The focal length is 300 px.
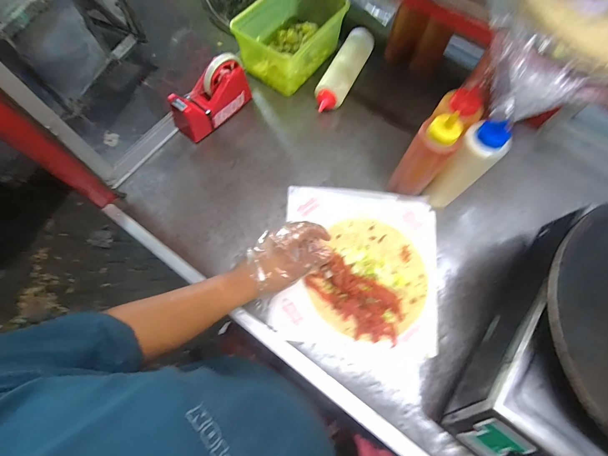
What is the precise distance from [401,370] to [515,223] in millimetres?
349

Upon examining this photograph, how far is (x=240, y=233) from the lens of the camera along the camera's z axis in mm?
536

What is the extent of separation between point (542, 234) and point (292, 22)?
684 millimetres

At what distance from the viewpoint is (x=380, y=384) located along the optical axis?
18.16 inches

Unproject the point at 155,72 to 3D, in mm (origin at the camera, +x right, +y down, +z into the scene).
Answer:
(-989, -1039, 2006)

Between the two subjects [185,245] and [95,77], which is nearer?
[185,245]

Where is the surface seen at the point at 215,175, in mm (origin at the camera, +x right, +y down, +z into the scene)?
(-170, -100, 577)

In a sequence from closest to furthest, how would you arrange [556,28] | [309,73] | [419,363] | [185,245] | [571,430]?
[556,28] < [571,430] < [419,363] < [185,245] < [309,73]

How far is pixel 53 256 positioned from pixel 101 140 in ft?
2.279

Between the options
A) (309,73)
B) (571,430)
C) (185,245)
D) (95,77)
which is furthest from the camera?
(95,77)

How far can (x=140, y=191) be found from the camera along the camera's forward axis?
0.563 metres

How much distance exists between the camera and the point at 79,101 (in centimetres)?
157.7

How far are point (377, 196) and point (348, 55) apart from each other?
0.976 ft

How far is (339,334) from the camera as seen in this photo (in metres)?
0.484

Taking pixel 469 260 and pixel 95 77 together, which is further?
pixel 95 77

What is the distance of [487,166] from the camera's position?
435 mm

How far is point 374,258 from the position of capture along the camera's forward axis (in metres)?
0.530

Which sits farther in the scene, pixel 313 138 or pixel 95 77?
pixel 95 77

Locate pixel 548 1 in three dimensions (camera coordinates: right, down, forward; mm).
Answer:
(251, -233, 309)

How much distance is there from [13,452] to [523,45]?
51.8 cm

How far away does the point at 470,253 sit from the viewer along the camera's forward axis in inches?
21.29

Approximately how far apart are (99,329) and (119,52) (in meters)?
1.928

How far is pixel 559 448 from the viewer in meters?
0.337
